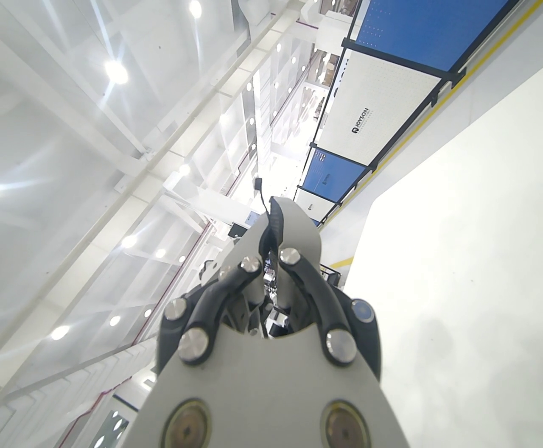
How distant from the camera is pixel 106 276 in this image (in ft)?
10.485

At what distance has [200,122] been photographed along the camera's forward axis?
3.549 metres

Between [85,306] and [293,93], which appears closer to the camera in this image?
[85,306]

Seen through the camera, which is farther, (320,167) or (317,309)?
(320,167)

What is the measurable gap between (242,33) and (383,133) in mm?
4135

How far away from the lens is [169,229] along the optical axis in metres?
4.201

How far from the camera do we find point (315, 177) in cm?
334.6

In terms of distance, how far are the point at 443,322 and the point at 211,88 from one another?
4779mm

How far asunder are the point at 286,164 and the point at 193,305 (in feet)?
19.789

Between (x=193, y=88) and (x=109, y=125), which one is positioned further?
(x=193, y=88)

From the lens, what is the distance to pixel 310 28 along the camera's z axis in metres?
4.717

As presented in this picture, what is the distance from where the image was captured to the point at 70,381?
120.46 inches

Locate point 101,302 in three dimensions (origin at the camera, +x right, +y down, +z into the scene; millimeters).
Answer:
(-3174, 1603, 3264)

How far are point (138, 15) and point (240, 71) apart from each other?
1926 mm

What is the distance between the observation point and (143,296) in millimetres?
4246

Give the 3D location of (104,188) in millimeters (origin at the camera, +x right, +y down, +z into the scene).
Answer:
(-2672, -316, 2807)

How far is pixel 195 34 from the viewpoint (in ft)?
10.457

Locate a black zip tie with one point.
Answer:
(259,188)
